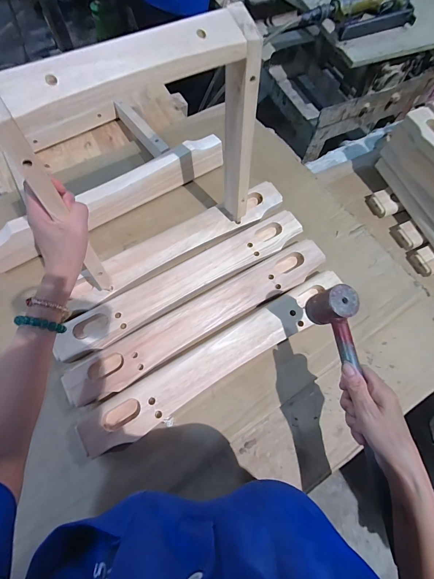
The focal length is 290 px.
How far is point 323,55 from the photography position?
0.795 metres

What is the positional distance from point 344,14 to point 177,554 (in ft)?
3.097

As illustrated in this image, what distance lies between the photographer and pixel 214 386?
0.478 metres

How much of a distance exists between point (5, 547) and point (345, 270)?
0.596 m

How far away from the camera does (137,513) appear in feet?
0.819

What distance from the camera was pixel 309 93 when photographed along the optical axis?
30.31 inches

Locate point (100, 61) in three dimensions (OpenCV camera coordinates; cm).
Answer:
(-11.2, -21.9, 27.9)

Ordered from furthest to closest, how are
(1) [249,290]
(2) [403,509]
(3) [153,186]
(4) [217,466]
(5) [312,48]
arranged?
(5) [312,48] > (3) [153,186] > (1) [249,290] > (4) [217,466] > (2) [403,509]

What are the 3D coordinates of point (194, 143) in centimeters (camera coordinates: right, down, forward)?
(-4.4, -29.4, 58.4)

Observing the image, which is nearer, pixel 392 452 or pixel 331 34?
pixel 392 452

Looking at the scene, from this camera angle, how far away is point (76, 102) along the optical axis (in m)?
0.671

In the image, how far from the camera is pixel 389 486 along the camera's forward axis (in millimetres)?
321

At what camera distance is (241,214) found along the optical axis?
542mm

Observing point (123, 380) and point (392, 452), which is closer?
point (392, 452)

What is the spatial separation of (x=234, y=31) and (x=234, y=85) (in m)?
0.056

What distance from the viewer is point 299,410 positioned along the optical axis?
47.6 cm

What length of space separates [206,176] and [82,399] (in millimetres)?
494

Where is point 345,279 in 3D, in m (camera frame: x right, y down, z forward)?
(0.247, -0.019, 0.561)

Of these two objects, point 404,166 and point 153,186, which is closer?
point 153,186

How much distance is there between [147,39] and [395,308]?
1.800ft

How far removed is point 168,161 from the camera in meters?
0.564

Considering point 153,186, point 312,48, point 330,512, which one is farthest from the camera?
point 330,512

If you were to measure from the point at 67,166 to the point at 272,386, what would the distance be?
0.658 metres
